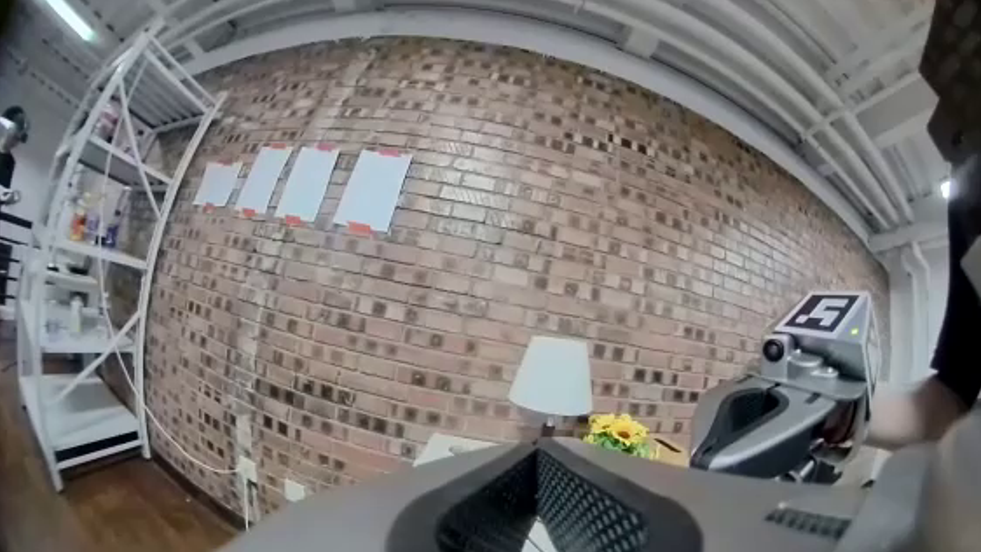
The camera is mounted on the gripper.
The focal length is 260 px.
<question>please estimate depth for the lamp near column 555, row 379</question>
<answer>Depth: 58.4cm.</answer>
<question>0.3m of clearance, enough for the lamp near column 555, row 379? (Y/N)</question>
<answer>Y.</answer>
